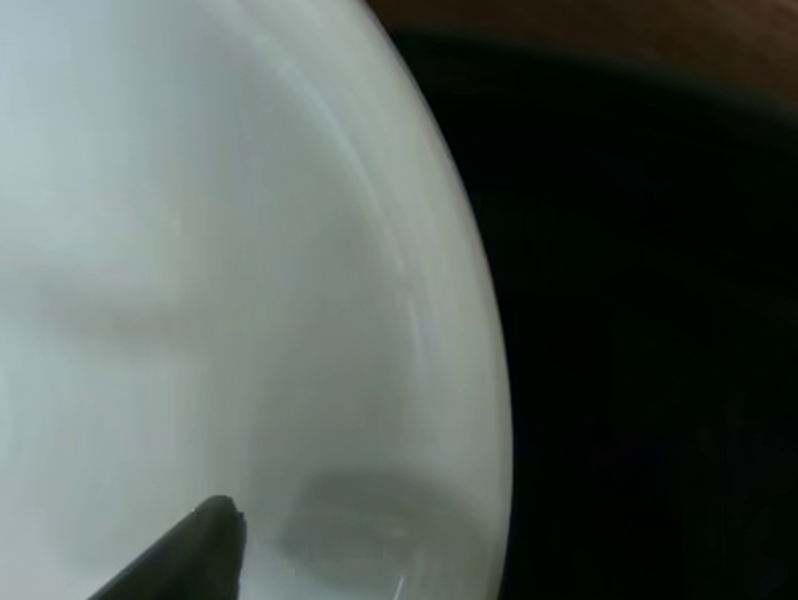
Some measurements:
Question: Vertically, in the gripper's view, how far is the plate at (x=121, y=302) from the jaws' center line in inches? A rough figure will do.
Answer: up 1 inch

Question: After a 0.5 inches push forward along its pointing axis, is the end effector still shy of the plate at (x=121, y=302)? Return a boolean.
Answer: true

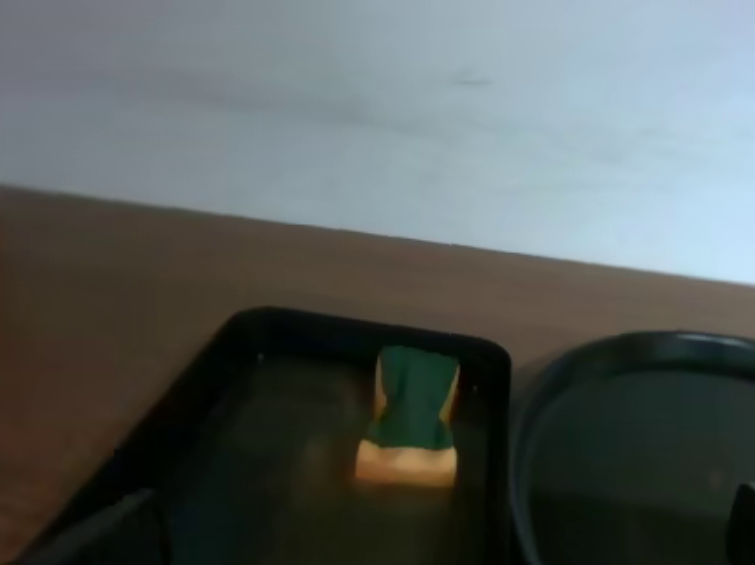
Question: Vertically, in the gripper's view, how far is the smaller rectangular black tray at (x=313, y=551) from the jaws' center line in inches? A rough figure will do.
Answer: down 6 inches

Question: After a 9 inches push forward along its pointing axis, is the end effector still shy of the smaller rectangular black tray? Return a boolean.
Answer: false

